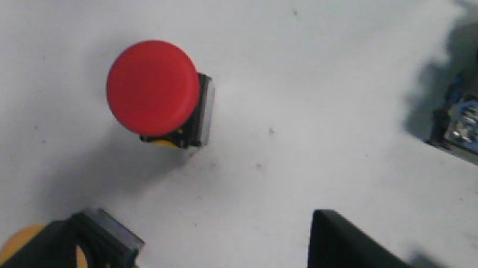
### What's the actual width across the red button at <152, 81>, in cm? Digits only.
3.9

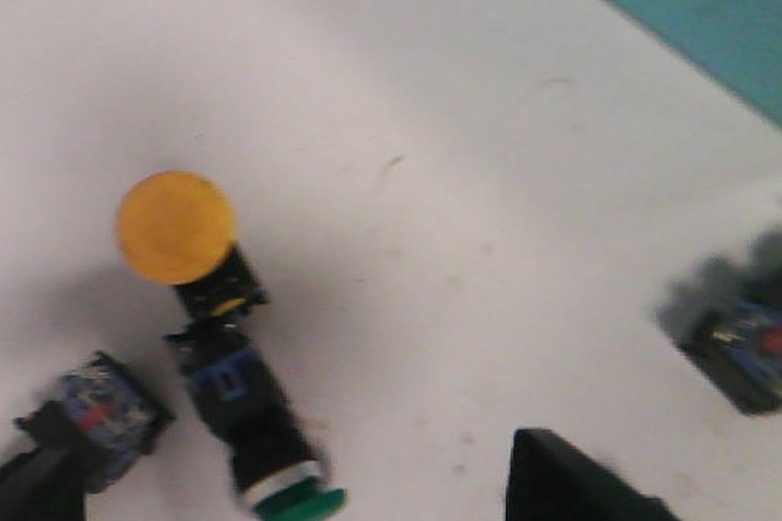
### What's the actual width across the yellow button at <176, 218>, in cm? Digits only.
3.4

